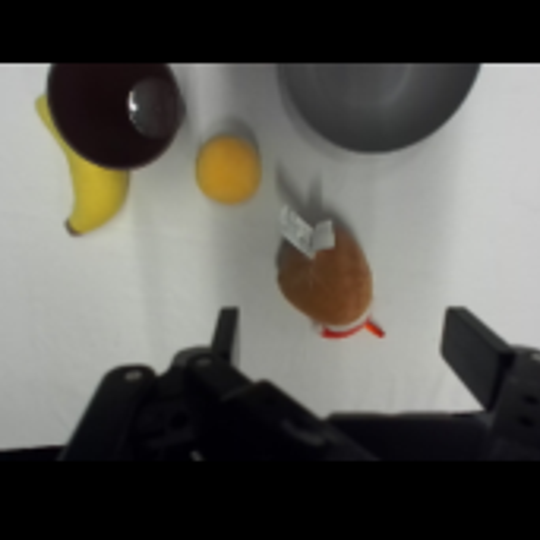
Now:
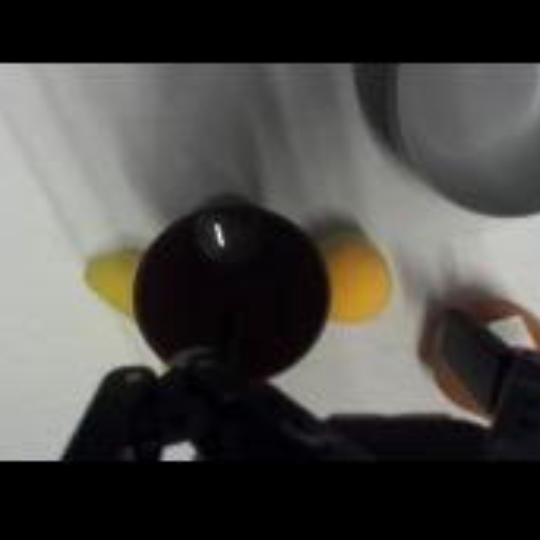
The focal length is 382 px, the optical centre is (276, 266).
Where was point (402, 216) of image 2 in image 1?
[288, 143]
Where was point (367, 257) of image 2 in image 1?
[242, 148]
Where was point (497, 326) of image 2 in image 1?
[317, 226]
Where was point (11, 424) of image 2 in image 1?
out of view
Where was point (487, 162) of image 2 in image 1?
[354, 118]
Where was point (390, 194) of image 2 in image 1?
[283, 122]
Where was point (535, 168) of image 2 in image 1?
[380, 129]
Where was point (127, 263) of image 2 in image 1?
hidden
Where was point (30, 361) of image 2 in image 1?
out of view
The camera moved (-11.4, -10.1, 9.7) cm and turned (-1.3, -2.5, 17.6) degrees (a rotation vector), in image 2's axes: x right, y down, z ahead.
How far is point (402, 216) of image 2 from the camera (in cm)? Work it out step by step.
Same point in image 1: (288, 143)
Lens distortion: small
Corrected for the turn = (288, 143) rotated by (1.3, 2.5, -17.6) degrees = (265, 133)
Disparity in x = 265 - 402 = -137 px
Pixels from centre = 265 - 276 = -11 px
Depth = (focal length * move right - pixels from centre * move ahead) / disparity = (382 * (-11.4) - (-11) * 9.7) / (-137) = (-4354.8 - (-106.7)) / (-137) = -4248.1 / (-137) = 31.0 cm
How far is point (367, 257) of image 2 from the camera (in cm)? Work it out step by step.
Same point in image 1: (242, 148)
Lens distortion: small
Corrected for the turn = (242, 148) rotated by (1.3, 2.5, -17.6) degrees = (223, 153)
Disparity in x = 223 - 367 = -144 px
Pixels from centre = 223 - 276 = -53 px
Depth = (focal length * move right - pixels from centre * move ahead) / disparity = (382 * (-11.4) - (-53) * 9.7) / (-144) = (-4354.8 - (-514.1)) / (-144) = -3840.7 / (-144) = 26.7 cm
